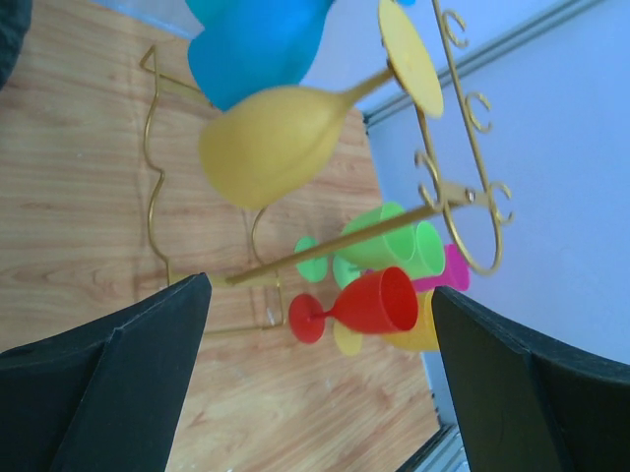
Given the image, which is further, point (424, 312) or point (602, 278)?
point (602, 278)

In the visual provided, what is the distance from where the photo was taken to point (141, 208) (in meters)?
0.431

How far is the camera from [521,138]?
2.396 feet

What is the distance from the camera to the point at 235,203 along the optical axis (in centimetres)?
30.5

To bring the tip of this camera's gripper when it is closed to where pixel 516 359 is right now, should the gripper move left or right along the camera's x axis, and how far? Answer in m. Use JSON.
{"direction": "right", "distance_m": 0.043}

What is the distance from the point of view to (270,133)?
259 millimetres

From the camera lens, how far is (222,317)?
472mm

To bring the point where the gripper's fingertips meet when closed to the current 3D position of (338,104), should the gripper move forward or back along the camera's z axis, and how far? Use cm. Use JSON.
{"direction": "forward", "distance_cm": 10.5}

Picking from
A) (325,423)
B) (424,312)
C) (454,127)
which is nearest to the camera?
(424,312)

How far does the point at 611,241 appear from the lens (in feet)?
2.121

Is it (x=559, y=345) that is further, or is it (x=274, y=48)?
(x=274, y=48)

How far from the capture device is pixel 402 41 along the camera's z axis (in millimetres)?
219

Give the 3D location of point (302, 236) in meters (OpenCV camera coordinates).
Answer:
(-0.029, -0.005, 0.620)

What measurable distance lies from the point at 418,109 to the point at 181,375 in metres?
0.185

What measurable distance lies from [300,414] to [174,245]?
0.921 ft

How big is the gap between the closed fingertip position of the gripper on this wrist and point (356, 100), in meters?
0.154

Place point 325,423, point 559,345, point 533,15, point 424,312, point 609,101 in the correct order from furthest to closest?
point 533,15 → point 609,101 → point 325,423 → point 424,312 → point 559,345

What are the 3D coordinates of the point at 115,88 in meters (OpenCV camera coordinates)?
(-0.241, -0.177, 0.446)

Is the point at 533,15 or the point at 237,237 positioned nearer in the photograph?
the point at 237,237

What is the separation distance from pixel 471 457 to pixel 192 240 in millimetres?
418

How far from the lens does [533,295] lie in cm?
72.7

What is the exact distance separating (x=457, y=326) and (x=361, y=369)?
0.553 m

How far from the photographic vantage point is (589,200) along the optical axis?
66.5 centimetres

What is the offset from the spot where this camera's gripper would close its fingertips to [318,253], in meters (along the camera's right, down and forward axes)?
(-0.002, -0.006, 0.194)

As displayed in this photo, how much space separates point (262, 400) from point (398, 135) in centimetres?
66.3

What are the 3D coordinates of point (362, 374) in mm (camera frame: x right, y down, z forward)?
(69, 224, 638)

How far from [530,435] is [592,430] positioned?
0.75 inches
